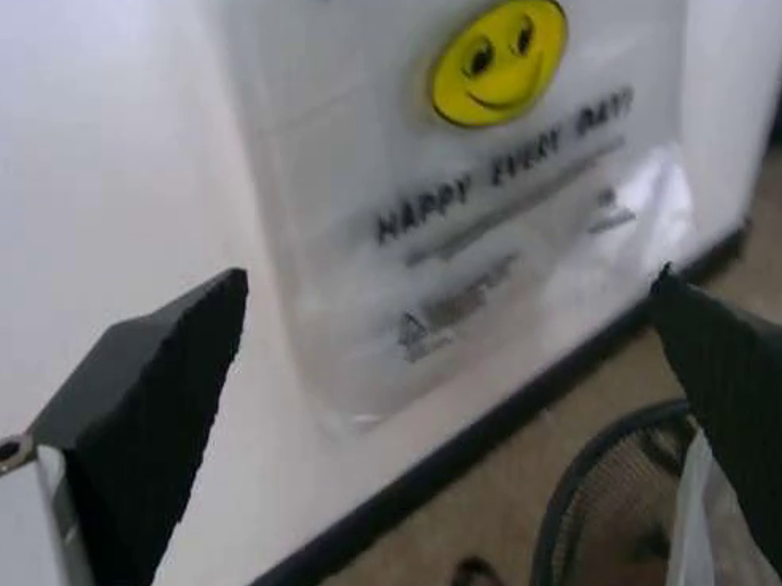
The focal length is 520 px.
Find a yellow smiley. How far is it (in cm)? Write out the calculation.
Location: (496, 69)
Edge pixels: (469, 26), (536, 100)
Span in the image = √((536 − 469)² + (100 − 26)²) = 100 px
Actual span ≈ 6.6 cm
Distance from the camera = focal length × actual span ÷ span in the image = 520 × 6.6 ÷ 100 = 34.3 cm
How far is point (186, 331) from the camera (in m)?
0.099
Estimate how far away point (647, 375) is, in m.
0.614
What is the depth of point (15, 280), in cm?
31.7
